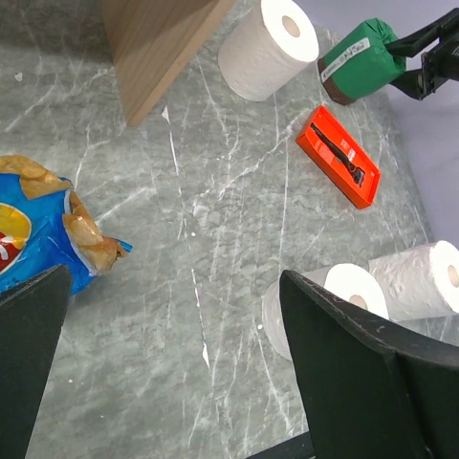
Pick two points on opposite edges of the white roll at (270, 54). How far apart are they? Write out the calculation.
Real size ≈ 10.6 cm
Opposite edges: (243, 19), (290, 79)
Apparent size = √((290 - 243)² + (79 - 19)²) = 76 px
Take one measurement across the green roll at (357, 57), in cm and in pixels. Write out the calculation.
Real size ≈ 10.7 cm
Opposite edges: (345, 39), (378, 88)
Apparent size = √((378 - 345)² + (88 - 39)²) = 59 px
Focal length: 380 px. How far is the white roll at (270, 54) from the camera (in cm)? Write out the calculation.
Distance = focal length × real size / apparent size = 380 × 10.6 / 76 = 53.0 cm
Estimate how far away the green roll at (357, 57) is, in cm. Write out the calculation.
Distance = focal length × real size / apparent size = 380 × 10.7 / 59 = 68.9 cm
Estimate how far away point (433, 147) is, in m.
0.810
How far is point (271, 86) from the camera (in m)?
0.557
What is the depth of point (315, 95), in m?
0.686
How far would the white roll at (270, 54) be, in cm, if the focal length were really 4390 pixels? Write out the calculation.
Distance = focal length × real size / apparent size = 4390 × 10.6 / 76 = 612.3 cm
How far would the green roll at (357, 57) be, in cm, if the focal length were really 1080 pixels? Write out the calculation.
Distance = focal length × real size / apparent size = 1080 × 10.7 / 59 = 195.9 cm
